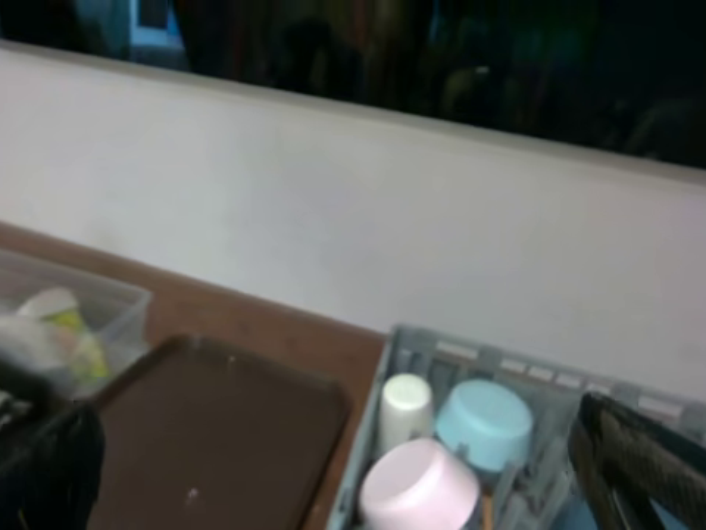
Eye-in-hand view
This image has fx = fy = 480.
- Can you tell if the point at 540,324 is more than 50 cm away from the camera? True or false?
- true
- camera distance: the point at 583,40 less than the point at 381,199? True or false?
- true
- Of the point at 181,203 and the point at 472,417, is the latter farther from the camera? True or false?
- false
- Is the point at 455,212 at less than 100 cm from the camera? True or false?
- true
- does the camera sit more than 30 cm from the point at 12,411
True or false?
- true
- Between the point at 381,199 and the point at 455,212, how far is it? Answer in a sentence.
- distance from the point at 455,212 to the point at 381,199 is roughly 12.1 cm
